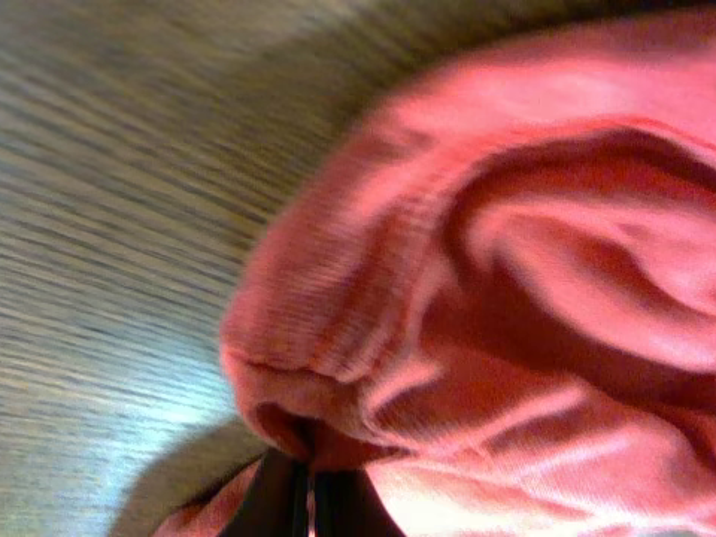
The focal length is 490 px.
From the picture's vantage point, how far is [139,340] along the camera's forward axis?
7.5cm

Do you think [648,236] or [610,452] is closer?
[648,236]

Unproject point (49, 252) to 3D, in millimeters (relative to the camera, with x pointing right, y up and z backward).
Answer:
(-42, 2, -62)

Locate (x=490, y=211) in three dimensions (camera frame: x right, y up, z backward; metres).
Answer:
(0.020, 0.009, -0.076)

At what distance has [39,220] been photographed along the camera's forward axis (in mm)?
59

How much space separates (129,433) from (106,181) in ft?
0.170

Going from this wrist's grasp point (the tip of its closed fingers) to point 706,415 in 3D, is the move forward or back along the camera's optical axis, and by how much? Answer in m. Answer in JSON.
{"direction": "forward", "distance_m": 0.022}

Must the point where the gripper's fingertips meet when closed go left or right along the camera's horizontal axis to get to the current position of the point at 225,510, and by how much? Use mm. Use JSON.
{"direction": "left", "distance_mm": 20}

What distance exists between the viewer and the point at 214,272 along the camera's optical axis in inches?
2.82

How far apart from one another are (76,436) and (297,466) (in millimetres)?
44

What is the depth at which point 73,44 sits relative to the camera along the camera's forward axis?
4.9 centimetres

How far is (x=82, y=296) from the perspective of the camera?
0.067m

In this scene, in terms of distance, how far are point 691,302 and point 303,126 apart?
0.081m

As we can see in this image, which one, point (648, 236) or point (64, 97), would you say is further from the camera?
point (648, 236)

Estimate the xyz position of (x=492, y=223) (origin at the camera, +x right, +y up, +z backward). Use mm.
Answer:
(21, 7, -78)

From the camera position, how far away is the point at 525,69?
64 millimetres

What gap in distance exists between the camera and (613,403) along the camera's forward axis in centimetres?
10.6

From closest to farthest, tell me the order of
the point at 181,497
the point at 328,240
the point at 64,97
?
the point at 64,97, the point at 328,240, the point at 181,497

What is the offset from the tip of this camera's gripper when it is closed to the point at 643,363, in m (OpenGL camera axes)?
(0.067, 0.015, -0.009)

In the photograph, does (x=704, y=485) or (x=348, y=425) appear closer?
(x=348, y=425)

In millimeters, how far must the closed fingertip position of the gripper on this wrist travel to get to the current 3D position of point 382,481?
21

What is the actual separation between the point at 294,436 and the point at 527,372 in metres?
0.047

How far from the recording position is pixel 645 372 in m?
0.105

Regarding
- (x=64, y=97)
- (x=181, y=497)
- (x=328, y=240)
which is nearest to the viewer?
(x=64, y=97)

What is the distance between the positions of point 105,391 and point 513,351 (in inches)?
2.94

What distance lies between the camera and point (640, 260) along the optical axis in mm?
88
